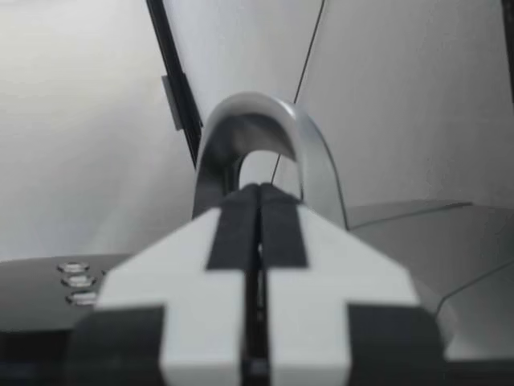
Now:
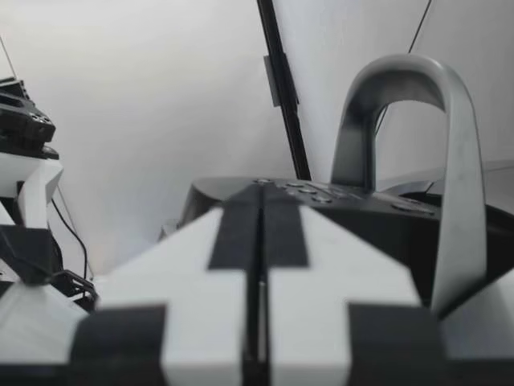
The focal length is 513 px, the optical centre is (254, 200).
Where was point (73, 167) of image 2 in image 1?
out of view
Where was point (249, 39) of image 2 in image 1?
[145, 58]
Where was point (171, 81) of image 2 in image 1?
[60, 106]
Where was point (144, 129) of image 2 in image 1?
[33, 159]
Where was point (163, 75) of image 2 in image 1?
[51, 100]
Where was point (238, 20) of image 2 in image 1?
[132, 38]
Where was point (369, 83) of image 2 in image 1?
[222, 127]
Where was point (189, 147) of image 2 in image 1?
[86, 178]
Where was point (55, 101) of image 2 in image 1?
out of view
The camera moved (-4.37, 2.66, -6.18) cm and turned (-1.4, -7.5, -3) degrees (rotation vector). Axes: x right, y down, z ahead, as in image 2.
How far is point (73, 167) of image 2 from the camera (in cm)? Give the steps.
Match in image 1: out of view, so can't triangulate
Estimated depth ~ 94.2 cm
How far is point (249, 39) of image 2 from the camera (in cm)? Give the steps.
Match in image 1: (145, 58)
Lens distortion: small
Without the rotation = (145, 58) rotated by (1.4, 7.5, 3) degrees = (221, 43)
Shift in x = 221 - 249 = -28 px
Pixels from centre = 221 - 254 = -33 px
Depth = (focal length * move right - pixels from centre * move ahead) / shift = (513 * (-4.37) - (-33) * (-6.18)) / (-28) = (-2241.81 - 203.94) / (-28) = -2445.75 / (-28) = 87.3 cm
